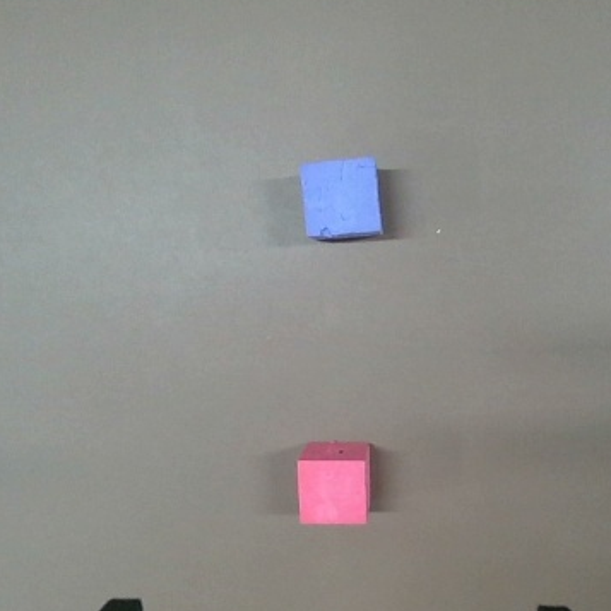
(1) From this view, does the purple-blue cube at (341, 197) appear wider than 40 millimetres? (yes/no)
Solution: Yes
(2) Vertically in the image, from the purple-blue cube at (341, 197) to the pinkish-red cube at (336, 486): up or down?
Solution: down
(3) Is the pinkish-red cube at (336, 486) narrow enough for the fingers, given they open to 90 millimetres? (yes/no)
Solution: Yes
